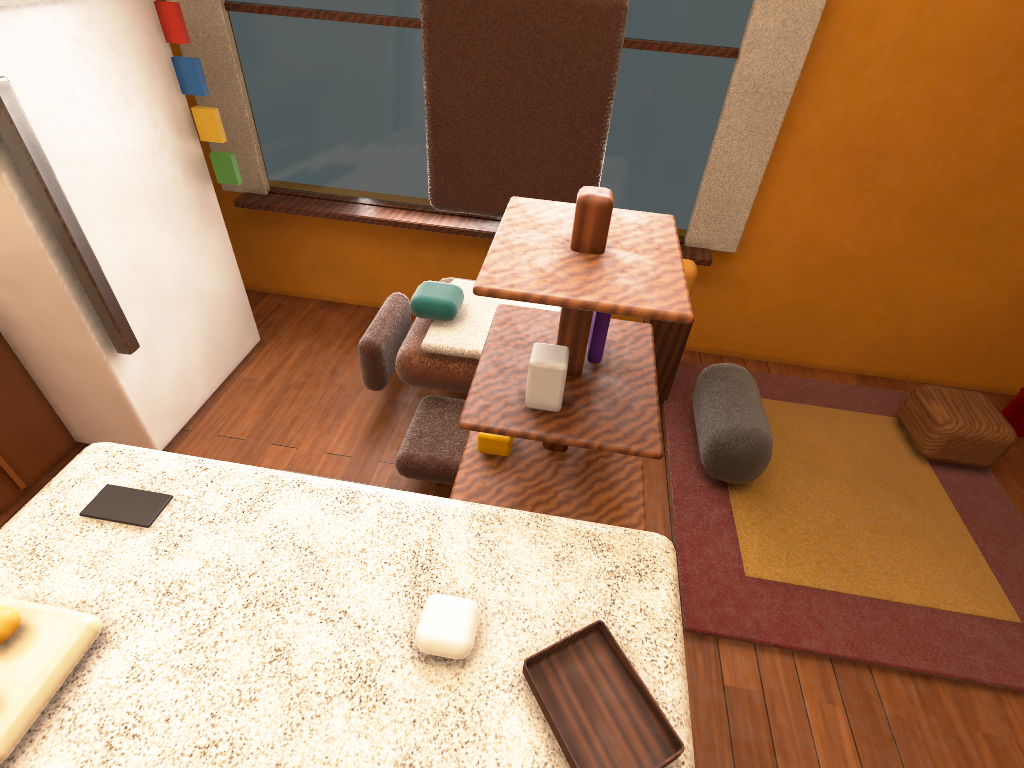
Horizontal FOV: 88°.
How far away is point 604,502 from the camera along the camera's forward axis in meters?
1.492

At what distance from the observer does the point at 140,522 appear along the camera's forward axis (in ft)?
3.439

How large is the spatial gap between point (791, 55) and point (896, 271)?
125.5cm

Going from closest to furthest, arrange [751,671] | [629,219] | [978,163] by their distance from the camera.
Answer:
[629,219], [751,671], [978,163]

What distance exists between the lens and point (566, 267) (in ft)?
3.749

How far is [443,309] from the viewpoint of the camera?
2275mm

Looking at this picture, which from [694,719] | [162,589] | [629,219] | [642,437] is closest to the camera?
[162,589]

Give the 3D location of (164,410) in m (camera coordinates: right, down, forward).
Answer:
(-1.533, 0.117, 2.345)

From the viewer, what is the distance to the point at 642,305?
1.043m

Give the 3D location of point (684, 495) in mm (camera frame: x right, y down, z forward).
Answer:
(755, 488, 2326)

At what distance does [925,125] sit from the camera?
228.5 centimetres

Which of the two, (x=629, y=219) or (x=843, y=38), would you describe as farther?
(x=843, y=38)

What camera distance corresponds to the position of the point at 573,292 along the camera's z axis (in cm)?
106.5

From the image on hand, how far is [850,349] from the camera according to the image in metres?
3.028

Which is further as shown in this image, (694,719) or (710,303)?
(710,303)

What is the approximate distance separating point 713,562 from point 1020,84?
7.511 ft

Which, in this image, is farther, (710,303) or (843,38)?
(710,303)

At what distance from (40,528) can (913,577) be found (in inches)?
107.80

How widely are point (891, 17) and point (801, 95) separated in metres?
0.370

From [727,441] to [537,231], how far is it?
1.387m

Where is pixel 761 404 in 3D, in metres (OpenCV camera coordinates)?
(1.117, 0.092, 2.380)

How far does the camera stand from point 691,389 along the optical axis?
113.28 inches

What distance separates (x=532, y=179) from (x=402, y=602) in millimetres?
1886
